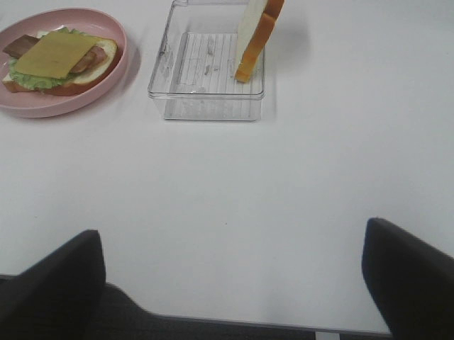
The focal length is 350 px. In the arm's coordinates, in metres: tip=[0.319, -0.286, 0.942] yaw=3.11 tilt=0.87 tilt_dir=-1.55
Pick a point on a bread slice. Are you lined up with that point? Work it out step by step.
Bread slice: at (257, 24)
Spot straight below the gripper: (235, 312)
Gap right in the picture ≈ 0.029 m
Gap up in the picture ≈ 0.283 m
Picture right, in the arm's axes = (cos(yaw), sin(yaw)) = (cos(3.11), sin(3.11)) = (-1.000, 0.032)
Picture up, in the arm's axes = (-sin(yaw), cos(yaw)) = (-0.032, -1.000)
Move = gap right * picture right + gap up * picture up = 0.029 * (-1.000, 0.032) + 0.283 * (-0.032, -1.000) = (-0.038, -0.282) m
New position = tip + move = (0.319, -0.286) + (-0.038, -0.282) = (0.281, -0.568) m
Distance to move = sqrt((-0.038)^2 + (-0.282)^2) = 0.285 m
Lined up (within 0.02 m)? 0.285 >= 0.02, so no
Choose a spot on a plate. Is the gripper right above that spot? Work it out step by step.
Plate: at (23, 104)
Spot straight below the gripper: (235, 312)
Gap right in the picture ≈ -0.265 m
Gap up in the picture ≈ 0.247 m
Picture right, in the arm's axes = (cos(yaw), sin(yaw)) = (cos(3.11), sin(3.11)) = (-1.000, 0.032)
Picture up, in the arm's axes = (-sin(yaw), cos(yaw)) = (-0.032, -1.000)
Move = gap right * picture right + gap up * picture up = -0.265 * (-1.000, 0.032) + 0.247 * (-0.032, -1.000) = (0.257, -0.255) m
New position = tip + move = (0.319, -0.286) + (0.257, -0.255) = (0.576, -0.541) m
Distance to move = sqrt(0.257^2 + (-0.255)^2) = 0.362 m
Lined up (within 0.02 m)? 0.362 >= 0.02, so no
